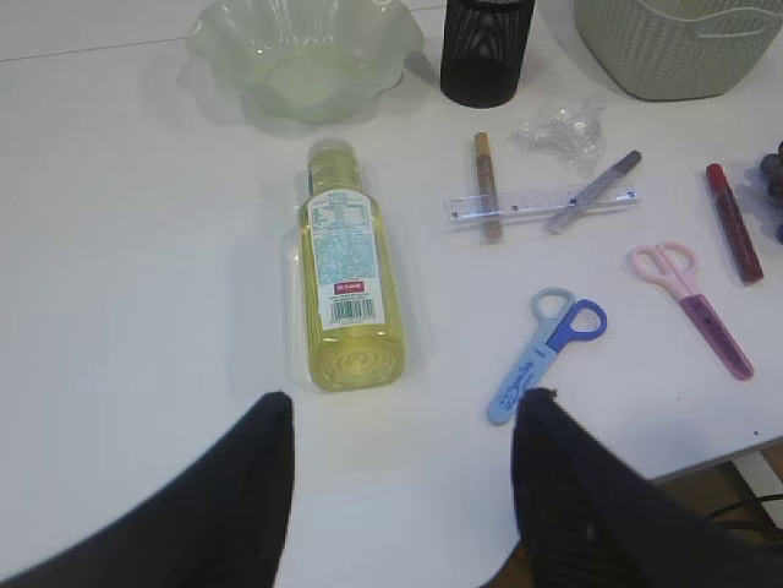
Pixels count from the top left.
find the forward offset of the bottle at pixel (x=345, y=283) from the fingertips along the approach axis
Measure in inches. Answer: 9.5 in.
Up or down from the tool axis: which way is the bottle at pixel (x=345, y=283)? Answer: Down.
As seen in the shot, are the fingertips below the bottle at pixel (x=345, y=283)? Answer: Yes.
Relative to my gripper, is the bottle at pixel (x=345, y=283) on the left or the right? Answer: Left.
